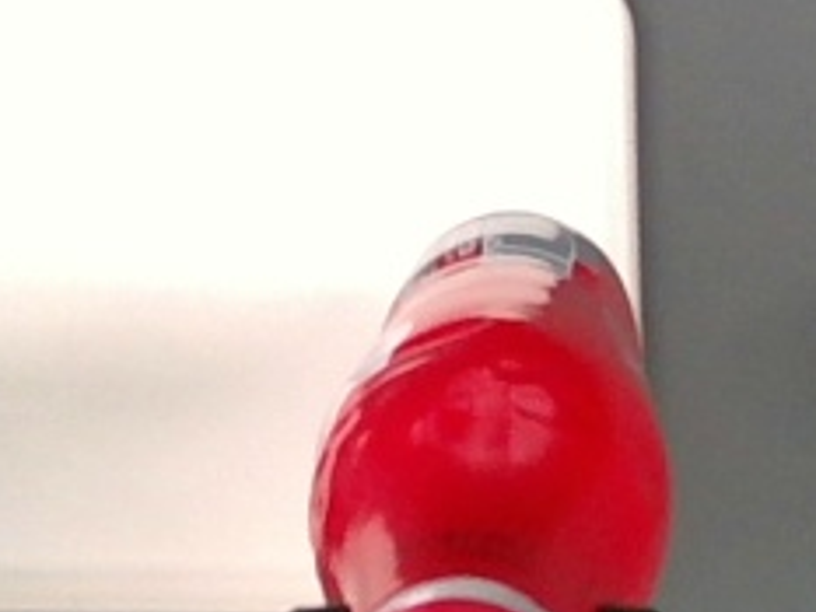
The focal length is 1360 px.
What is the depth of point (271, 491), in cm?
54.4
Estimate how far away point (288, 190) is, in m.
0.527
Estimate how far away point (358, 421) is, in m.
0.184
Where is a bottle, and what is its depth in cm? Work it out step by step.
Location: (492, 508)
Edges: (325, 578), (650, 597)
Size in pixels = sqrt((650 - 325)**2 + (597 - 578)**2) = 326 px
Physical size ~ 4.2 cm
Depth = focal length * physical size / size in pixels = 1360 * 4.2 / 326 = 17.5 cm
